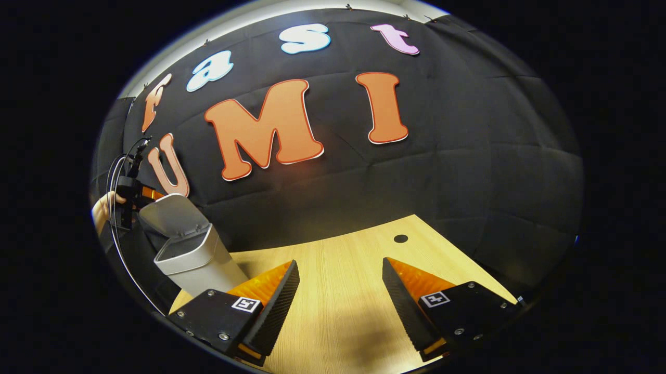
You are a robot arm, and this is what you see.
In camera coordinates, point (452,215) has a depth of 616 mm.
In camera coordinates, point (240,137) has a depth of 427 mm.
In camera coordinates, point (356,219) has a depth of 591 mm.
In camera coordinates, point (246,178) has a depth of 479 mm.
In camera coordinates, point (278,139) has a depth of 445 mm.
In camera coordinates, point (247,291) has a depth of 80 mm.
